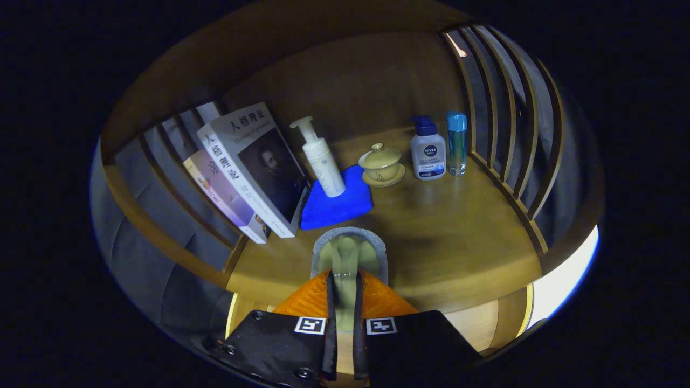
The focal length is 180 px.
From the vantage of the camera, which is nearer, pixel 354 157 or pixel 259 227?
pixel 259 227

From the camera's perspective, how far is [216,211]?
27.3cm

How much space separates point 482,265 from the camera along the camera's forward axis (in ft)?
0.520

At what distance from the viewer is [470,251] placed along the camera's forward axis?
0.181 m

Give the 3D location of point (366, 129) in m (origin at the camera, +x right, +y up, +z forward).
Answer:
(0.033, 0.169, 0.333)

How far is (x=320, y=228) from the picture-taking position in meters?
0.305

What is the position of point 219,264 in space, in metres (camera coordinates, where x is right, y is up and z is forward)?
(-0.254, -0.141, 0.253)

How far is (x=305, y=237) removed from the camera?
0.970 ft

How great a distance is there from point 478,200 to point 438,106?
21.9cm

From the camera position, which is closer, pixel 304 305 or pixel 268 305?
pixel 304 305

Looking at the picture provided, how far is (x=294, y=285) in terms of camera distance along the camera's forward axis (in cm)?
22.2

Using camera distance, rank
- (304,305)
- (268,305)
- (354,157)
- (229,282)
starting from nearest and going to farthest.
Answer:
(304,305) → (268,305) → (229,282) → (354,157)

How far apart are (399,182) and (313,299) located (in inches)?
11.54

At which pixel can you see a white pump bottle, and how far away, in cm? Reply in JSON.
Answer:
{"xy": [322, 159], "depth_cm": 28.6}

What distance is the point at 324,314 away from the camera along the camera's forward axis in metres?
0.076

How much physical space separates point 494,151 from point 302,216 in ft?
1.224

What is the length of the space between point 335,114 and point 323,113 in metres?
0.025

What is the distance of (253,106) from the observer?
0.237 metres
